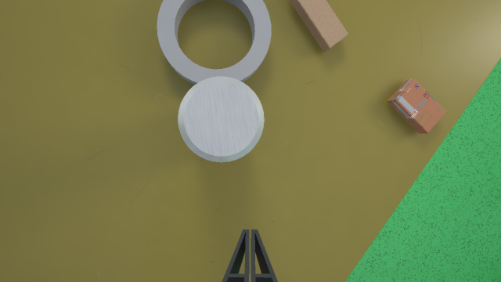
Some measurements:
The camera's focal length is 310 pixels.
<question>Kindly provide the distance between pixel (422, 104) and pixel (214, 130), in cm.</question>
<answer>24.7 cm</answer>
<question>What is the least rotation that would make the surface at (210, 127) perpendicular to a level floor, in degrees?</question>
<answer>90 deg</answer>
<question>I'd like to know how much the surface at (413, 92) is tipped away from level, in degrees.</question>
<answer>0 deg</answer>
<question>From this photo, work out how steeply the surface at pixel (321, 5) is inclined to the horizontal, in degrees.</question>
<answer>0 deg</answer>
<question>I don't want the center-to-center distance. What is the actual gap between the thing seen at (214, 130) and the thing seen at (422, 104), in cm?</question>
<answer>15.6 cm</answer>
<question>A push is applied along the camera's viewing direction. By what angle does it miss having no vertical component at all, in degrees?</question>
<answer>84 deg</answer>
